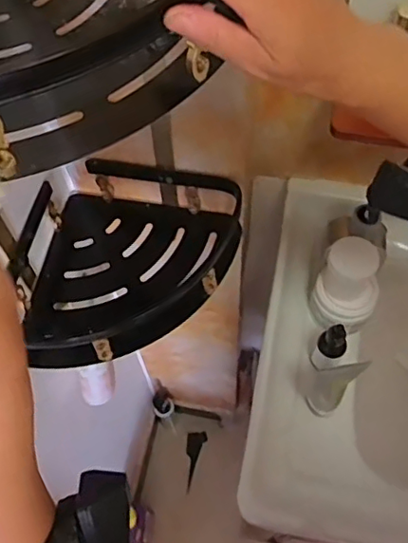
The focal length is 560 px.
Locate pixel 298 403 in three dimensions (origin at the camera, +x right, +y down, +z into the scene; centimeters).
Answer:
(12.2, 17.1, 73.5)

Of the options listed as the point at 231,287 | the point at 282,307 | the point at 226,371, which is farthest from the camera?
the point at 226,371

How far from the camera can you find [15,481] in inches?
11.92

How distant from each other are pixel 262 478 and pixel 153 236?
31.6 centimetres

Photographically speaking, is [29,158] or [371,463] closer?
[29,158]

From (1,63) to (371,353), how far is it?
0.715 meters

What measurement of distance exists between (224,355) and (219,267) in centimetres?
53.7

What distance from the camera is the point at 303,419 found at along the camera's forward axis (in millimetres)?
725

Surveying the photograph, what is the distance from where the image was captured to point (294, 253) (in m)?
0.822

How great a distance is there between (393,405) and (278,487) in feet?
0.943

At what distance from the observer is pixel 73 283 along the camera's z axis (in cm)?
63.3

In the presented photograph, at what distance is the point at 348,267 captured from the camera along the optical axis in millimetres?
686

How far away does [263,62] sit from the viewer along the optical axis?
0.297 metres

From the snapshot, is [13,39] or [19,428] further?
[13,39]

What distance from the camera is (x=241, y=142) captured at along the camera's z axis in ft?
1.860

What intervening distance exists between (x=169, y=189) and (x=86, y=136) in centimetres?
25.0

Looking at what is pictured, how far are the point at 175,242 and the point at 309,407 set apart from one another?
283 millimetres

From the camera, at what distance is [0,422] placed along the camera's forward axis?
0.962 feet

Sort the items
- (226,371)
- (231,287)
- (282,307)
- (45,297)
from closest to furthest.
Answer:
(45,297), (282,307), (231,287), (226,371)

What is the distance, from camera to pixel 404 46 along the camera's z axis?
0.317 meters

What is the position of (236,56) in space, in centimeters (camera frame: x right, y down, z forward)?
(1.8, -11.7, 29.7)

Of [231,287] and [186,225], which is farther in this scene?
[231,287]

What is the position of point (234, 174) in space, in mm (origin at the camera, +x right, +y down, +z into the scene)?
(33, -105, 596)
